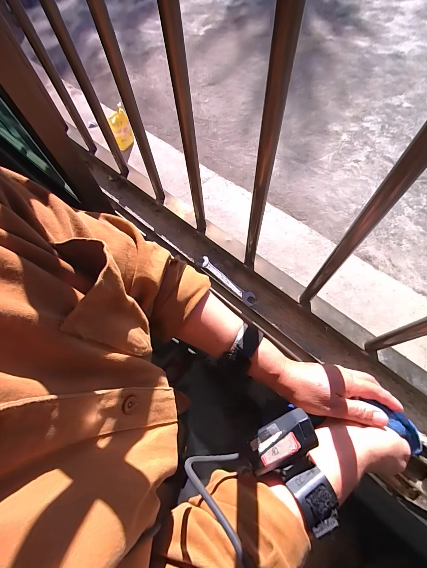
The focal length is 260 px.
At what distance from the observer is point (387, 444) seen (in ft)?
0.871

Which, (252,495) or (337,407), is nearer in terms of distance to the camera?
(252,495)

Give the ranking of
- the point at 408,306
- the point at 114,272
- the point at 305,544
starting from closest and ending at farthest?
the point at 114,272 < the point at 305,544 < the point at 408,306

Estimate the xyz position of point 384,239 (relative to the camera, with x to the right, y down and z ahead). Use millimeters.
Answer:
(1361, -359, 2086)

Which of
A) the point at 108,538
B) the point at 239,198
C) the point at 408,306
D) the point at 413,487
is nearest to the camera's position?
the point at 108,538

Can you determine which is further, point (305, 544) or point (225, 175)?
point (225, 175)

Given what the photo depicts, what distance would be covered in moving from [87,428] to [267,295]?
37.5 centimetres

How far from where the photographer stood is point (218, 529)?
0.706 feet

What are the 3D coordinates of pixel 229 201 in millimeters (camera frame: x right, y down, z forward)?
(116, -586, 1859)

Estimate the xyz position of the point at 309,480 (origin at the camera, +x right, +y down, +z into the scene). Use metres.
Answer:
(0.089, 0.181, 0.241)

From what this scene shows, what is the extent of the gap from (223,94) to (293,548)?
2.891m

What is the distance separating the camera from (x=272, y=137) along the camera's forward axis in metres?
0.267

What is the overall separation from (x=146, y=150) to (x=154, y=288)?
0.301 meters

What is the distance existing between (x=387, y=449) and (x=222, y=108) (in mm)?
2768

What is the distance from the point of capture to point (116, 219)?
30.4 cm

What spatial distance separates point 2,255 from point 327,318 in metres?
0.428

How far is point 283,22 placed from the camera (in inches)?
7.21

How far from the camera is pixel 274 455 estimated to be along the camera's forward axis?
9.50 inches

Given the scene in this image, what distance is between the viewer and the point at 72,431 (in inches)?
6.31

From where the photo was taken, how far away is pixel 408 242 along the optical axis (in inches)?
81.13

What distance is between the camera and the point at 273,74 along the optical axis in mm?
215

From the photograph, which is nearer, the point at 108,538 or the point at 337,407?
the point at 108,538

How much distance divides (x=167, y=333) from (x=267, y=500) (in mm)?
194
